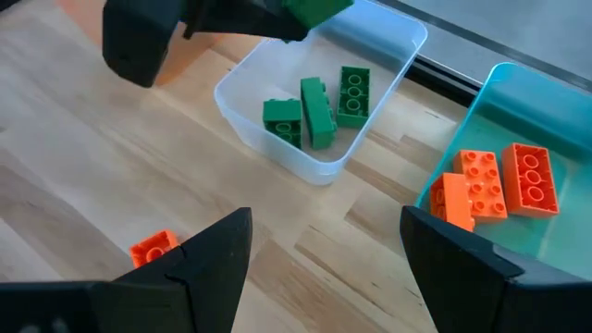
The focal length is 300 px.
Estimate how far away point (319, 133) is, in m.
0.276
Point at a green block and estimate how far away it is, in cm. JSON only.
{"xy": [354, 86], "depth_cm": 31.2}
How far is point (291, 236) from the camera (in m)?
0.267
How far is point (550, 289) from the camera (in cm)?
4.9
